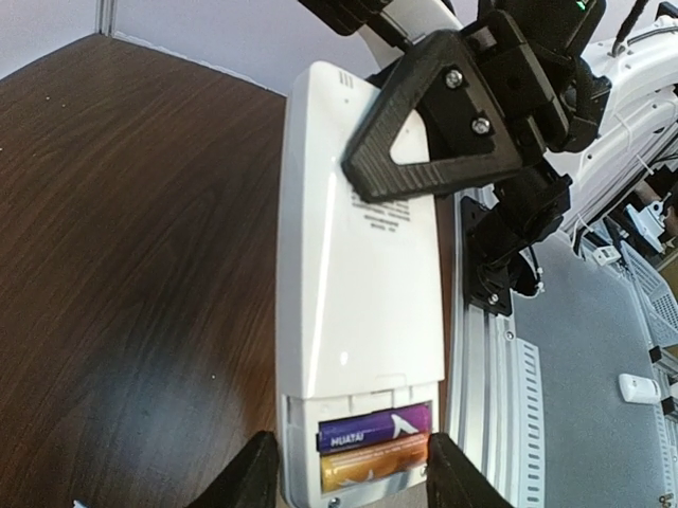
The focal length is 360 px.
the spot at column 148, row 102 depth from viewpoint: 38.2 cm.
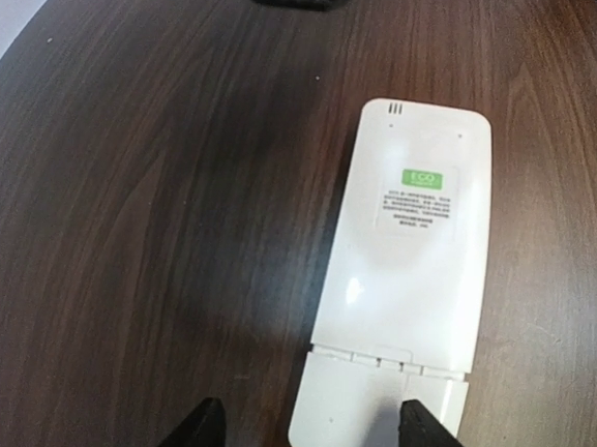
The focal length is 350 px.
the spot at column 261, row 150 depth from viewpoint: 16.2 cm.
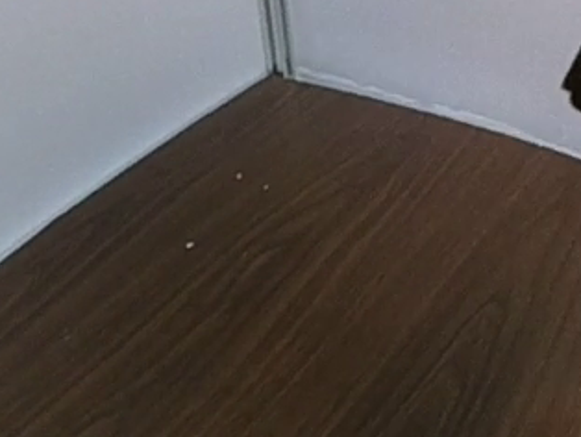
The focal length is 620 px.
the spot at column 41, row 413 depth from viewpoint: 42.0 cm.
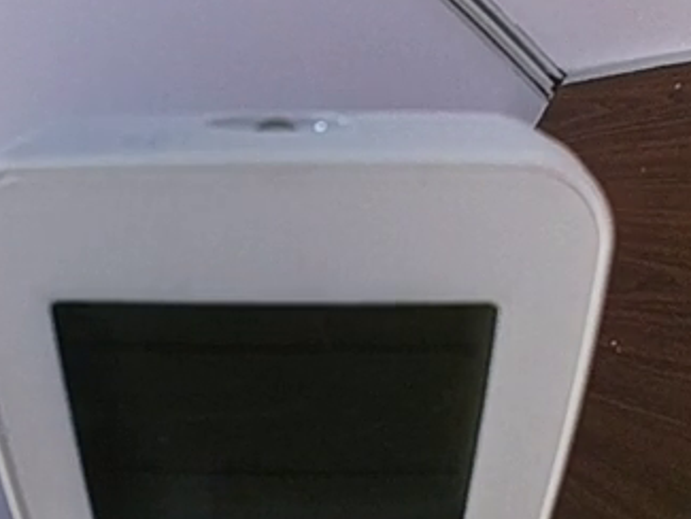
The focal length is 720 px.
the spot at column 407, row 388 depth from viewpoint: 6.1 cm.
